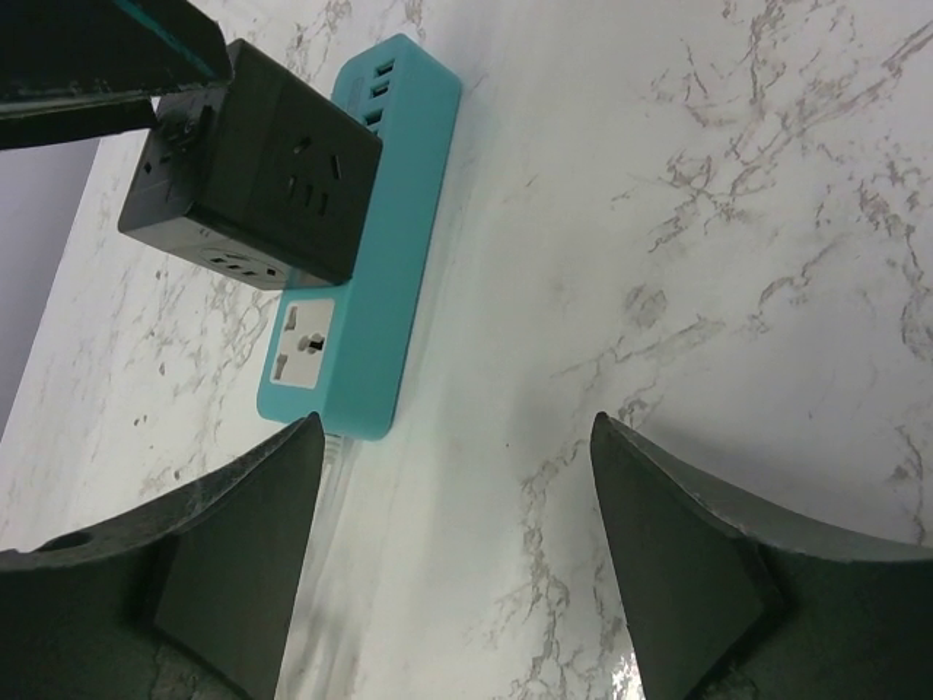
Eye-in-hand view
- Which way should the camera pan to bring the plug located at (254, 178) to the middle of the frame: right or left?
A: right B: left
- B
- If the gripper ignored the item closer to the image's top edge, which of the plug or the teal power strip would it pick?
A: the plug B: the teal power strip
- B
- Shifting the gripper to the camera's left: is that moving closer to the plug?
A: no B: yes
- B
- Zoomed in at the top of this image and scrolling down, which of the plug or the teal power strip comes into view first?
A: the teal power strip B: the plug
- B
